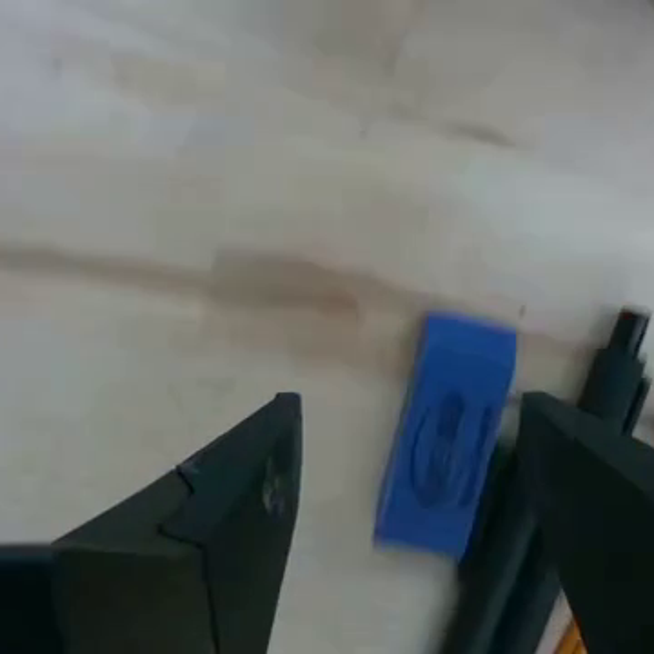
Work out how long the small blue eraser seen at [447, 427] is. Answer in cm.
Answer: Roughly 5.3 centimeters.
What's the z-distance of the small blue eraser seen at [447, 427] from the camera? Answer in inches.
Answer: 5.1 inches from the camera.
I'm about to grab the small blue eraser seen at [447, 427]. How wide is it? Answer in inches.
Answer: Maybe 0.9 inches.
